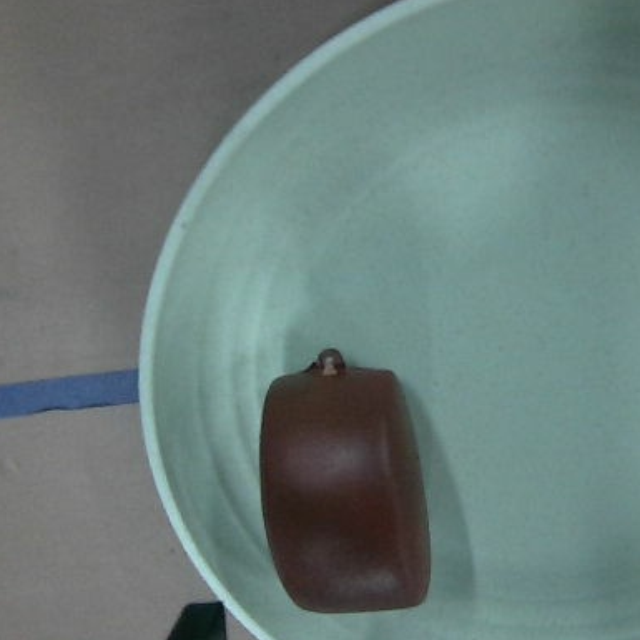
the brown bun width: 3.7 centimeters
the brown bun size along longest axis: 6.3 centimeters
